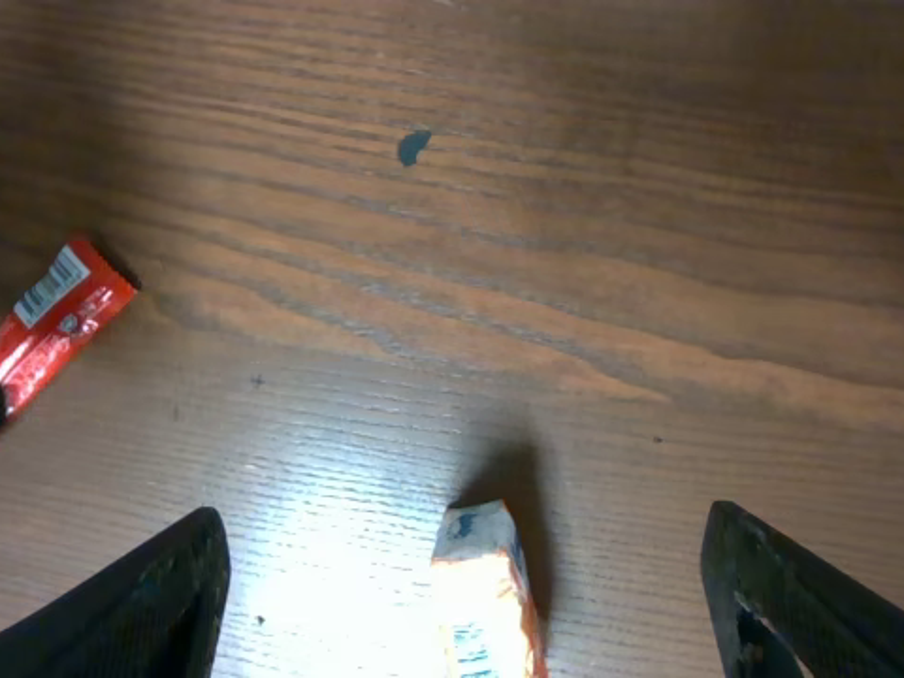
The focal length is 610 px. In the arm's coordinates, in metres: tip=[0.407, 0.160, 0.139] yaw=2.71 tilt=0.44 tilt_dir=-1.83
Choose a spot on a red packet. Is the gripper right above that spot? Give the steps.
Red packet: pixel (81, 292)
Where the gripper would land: (485, 424)
Gap right in the picture ≈ -0.162 m
Gap up in the picture ≈ 0.050 m
Picture right, in the arm's axes = (cos(yaw), sin(yaw)) = (cos(2.71), sin(2.71)) = (-0.908, 0.418)
Picture up, in the arm's axes = (-sin(yaw), cos(yaw)) = (-0.418, -0.908)
Move = gap right × picture right + gap up × picture up = -0.162 × (-0.908, 0.418) + 0.050 × (-0.418, -0.908) = (0.126, -0.113) m
Target = tip + move = (0.407, 0.160) + (0.126, -0.113) = (0.533, 0.047) m
Length of the move = √(0.126² + (-0.113)²) = 0.169 m
Lined up (within 0.02 m)? 0.169 ≥ 0.02, so no
